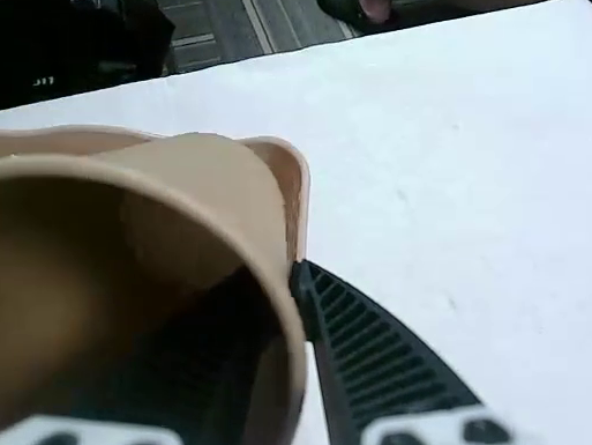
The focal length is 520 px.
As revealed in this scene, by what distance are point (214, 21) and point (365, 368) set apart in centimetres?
153.9

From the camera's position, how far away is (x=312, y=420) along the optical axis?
0.938 ft

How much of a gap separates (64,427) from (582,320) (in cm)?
31.7

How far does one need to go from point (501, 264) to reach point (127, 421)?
0.966ft

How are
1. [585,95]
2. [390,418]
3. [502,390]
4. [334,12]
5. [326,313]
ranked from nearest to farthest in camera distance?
[390,418] < [326,313] < [502,390] < [585,95] < [334,12]

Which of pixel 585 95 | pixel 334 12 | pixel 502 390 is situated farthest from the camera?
pixel 334 12

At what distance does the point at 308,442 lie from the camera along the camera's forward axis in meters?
0.28

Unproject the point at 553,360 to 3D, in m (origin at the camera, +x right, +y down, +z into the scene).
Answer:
(0.151, 0.081, 0.303)

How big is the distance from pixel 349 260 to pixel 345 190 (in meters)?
0.05

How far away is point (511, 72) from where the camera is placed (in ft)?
1.36

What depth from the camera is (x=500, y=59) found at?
42.2cm

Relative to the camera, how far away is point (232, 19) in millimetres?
1499

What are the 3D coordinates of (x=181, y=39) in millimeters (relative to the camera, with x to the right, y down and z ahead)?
(-317, -507, 1449)

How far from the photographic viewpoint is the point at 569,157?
37.5 centimetres

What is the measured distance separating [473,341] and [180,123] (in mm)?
249

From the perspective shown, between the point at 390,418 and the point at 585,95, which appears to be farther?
the point at 585,95

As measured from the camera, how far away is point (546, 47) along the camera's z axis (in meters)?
0.43

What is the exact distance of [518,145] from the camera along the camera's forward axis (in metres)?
0.38

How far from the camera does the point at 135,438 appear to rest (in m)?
0.08

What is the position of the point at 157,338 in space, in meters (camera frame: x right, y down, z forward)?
(-0.027, 0.022, 0.103)

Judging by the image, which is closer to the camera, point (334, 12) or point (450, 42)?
point (450, 42)

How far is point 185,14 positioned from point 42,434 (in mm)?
1584

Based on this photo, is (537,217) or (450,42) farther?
(450,42)
